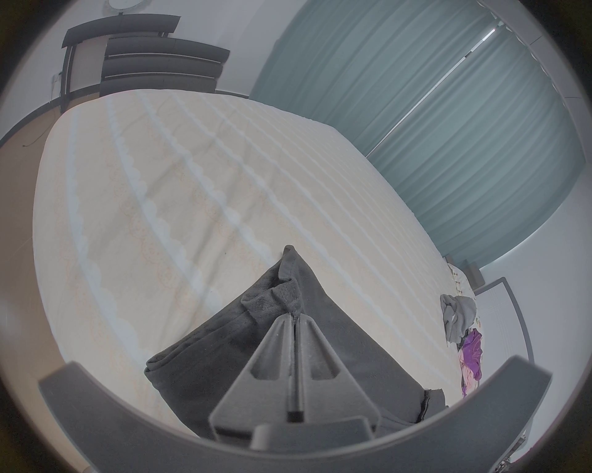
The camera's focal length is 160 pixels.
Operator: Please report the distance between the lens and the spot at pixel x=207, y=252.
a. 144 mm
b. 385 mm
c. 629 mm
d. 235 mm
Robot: a
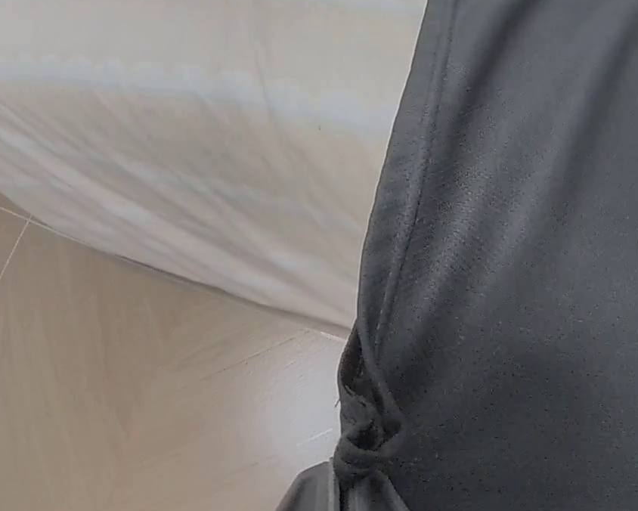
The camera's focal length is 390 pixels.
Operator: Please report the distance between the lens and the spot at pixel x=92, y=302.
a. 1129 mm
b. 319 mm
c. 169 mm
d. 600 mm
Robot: d
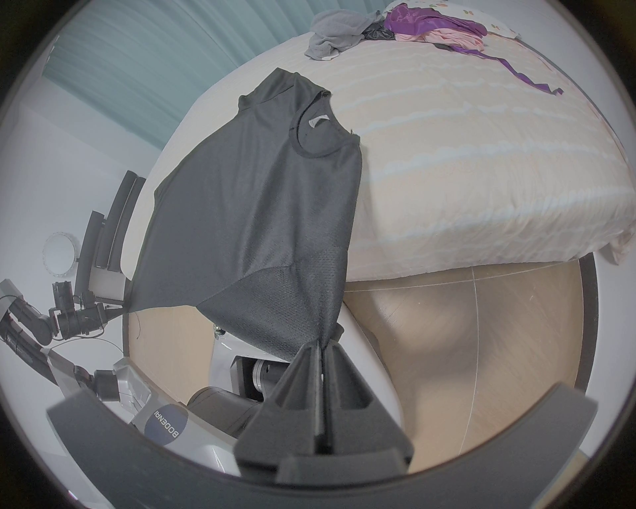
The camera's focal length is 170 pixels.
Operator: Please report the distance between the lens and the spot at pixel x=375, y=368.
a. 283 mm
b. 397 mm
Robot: a
